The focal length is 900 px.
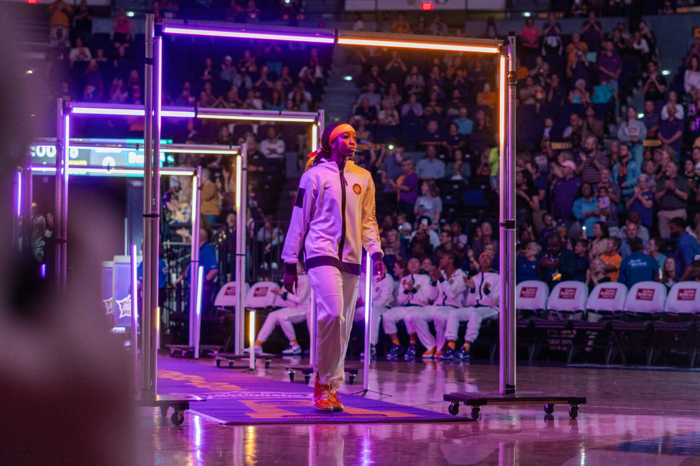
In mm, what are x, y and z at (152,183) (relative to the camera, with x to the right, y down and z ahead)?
(-1404, -352, 6426)

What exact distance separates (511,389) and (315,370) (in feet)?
5.87

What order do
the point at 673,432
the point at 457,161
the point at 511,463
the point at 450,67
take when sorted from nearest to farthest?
the point at 511,463 < the point at 673,432 < the point at 457,161 < the point at 450,67

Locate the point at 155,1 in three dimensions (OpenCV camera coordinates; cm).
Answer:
(-487, -580, 2261)

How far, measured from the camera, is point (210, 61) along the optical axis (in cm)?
2080

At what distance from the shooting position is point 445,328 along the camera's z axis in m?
13.6

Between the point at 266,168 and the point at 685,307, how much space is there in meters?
8.42

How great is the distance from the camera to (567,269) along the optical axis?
13.7m

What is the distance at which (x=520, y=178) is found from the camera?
15898 mm

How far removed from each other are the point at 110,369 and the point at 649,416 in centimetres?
599

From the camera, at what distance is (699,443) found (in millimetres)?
5113

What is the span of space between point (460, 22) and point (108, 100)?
29.4 feet

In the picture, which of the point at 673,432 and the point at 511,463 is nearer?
the point at 511,463

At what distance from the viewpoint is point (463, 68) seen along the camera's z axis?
2067 cm

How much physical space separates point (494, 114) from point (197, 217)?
28.0 ft

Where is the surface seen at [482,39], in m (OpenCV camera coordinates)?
(0.99, -1.46, 6.78)

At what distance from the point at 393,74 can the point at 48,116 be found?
19535 mm

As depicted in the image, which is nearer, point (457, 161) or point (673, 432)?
point (673, 432)

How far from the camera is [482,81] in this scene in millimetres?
20250

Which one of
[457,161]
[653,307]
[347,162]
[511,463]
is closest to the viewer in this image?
[511,463]

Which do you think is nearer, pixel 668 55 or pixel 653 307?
pixel 653 307

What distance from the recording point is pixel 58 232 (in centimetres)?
898

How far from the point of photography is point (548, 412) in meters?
6.53
